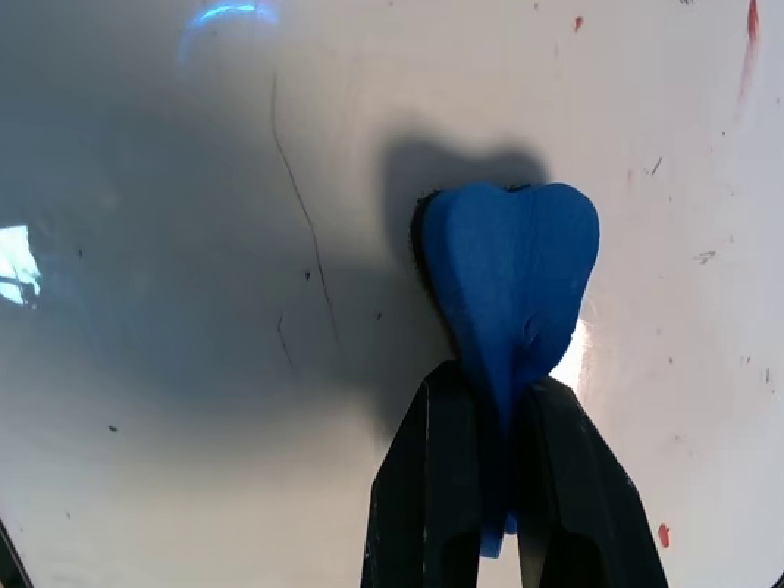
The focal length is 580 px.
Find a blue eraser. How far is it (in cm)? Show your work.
Location: (508, 255)
Edge pixels: (508, 190), (508, 524)
Size in the image = 524 - 190 = 334 px
Real size ≈ 6.2 cm
Distance = focal length · real size / size in the image = 580 · 6.2 / 334 = 10.8 cm
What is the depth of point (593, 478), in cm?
8.5
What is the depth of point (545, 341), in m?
0.112
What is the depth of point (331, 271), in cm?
11.7
